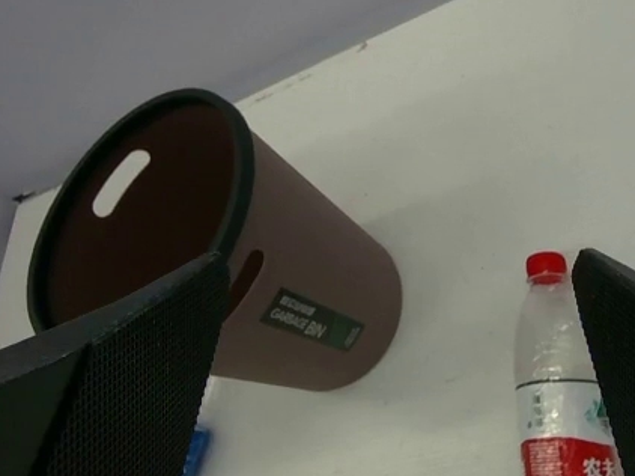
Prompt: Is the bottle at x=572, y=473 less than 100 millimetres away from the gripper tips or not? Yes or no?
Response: No.

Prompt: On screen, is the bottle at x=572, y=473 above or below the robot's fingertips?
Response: Below.

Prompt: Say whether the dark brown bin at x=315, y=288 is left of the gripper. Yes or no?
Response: Yes.

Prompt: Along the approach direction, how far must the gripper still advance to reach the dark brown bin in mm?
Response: 129 millimetres.

